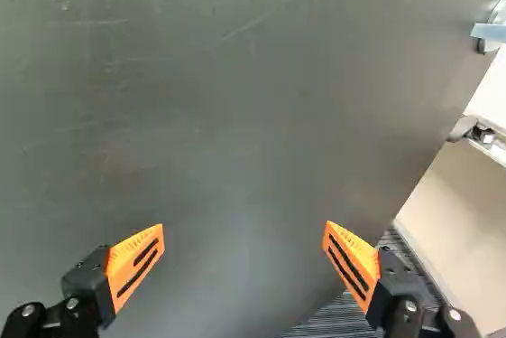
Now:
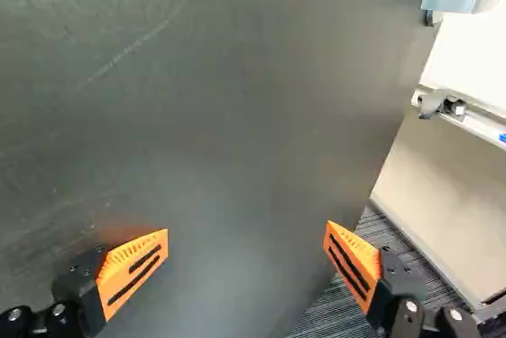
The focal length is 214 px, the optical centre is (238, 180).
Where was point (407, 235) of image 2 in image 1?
[418, 258]
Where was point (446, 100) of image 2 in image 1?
[476, 127]
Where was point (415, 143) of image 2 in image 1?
[441, 168]
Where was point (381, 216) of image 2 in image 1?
[396, 237]
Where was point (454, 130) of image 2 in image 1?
[482, 160]
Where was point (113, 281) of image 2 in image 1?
moved
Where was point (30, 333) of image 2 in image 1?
on the gripper
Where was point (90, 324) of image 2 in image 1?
on the gripper
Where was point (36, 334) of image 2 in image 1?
on the gripper
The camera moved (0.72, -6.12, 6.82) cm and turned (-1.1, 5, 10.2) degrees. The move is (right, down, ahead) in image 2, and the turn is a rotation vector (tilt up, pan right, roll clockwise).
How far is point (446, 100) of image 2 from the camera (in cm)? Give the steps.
Same point in image 1: (476, 127)
Lens distortion: too large to triangulate
Depth by eye ≈ 69.6 cm
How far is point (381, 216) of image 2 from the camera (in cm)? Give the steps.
Same point in image 1: (396, 237)
Lens distortion: small
Without the rotation = (396, 237) rotated by (1.1, -5, -10.2) degrees = (375, 204)
Shift in y = 204 - 216 = -12 px
Pixels from centre = 204 - 180 = 24 px
Depth = (focal length · move down - pixels from centre · move ahead) / shift = (214 · (-6.12) - 24 · 6.82) / (-12) = (-1309.68 - 163.68) / (-12) = -1473.36 / (-12) = 122.8 cm
